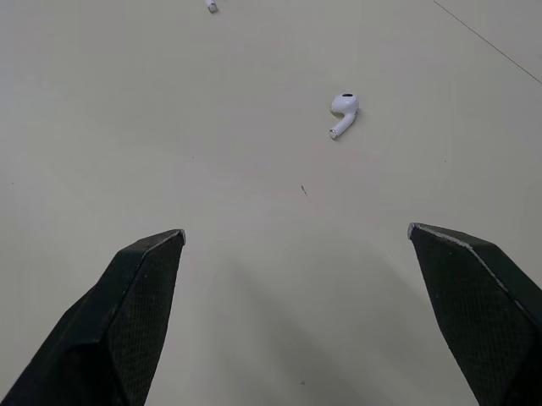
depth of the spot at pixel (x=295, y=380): 12.1 centimeters
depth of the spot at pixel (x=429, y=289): 9.3 centimeters
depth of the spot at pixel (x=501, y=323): 6.3 centimeters
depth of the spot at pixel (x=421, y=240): 9.6 centimeters
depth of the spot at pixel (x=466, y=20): 25.2 centimeters
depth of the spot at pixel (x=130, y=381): 6.5 centimeters
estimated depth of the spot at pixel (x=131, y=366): 6.5 centimeters
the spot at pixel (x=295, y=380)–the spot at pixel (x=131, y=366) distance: 7.5 centimeters
